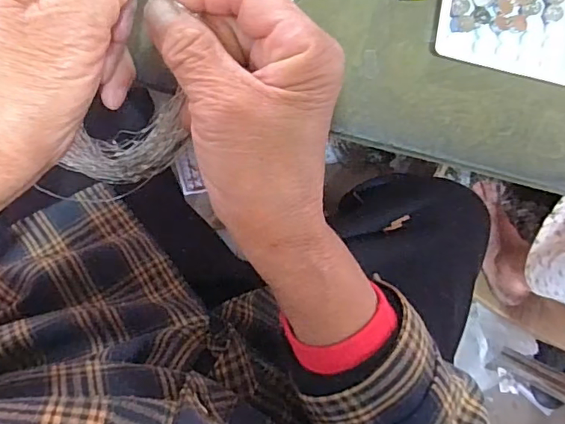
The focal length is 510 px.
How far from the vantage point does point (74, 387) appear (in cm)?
25.8

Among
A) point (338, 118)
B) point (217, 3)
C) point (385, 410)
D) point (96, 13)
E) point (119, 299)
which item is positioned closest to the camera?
point (96, 13)

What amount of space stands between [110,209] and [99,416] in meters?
0.229

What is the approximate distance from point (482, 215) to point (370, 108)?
34.7cm

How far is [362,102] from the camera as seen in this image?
0.303m

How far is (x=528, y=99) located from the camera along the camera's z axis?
323 millimetres

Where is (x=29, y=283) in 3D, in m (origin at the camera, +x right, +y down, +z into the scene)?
(-0.182, 0.050, 0.364)

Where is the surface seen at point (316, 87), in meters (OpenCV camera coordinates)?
(0.013, -0.050, 0.200)

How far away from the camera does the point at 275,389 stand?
1.082 ft

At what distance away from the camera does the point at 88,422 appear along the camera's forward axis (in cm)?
21.1

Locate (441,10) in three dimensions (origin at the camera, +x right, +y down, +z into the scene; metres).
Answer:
(0.097, -0.124, 0.307)

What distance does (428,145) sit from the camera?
1.014 feet

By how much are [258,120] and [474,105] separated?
17.7cm

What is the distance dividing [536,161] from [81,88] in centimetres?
27.2

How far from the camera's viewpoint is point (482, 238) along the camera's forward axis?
0.581 m

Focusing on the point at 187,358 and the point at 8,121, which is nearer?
the point at 8,121

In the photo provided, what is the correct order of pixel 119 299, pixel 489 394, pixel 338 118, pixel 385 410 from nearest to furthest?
pixel 385 410 → pixel 338 118 → pixel 119 299 → pixel 489 394

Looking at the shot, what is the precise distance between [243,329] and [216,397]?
7.4 cm

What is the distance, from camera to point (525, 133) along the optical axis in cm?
32.4

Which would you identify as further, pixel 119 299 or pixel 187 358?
pixel 119 299

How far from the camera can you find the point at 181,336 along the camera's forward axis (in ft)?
1.062

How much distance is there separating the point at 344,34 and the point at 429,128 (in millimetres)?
77

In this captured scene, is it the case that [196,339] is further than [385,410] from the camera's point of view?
Yes
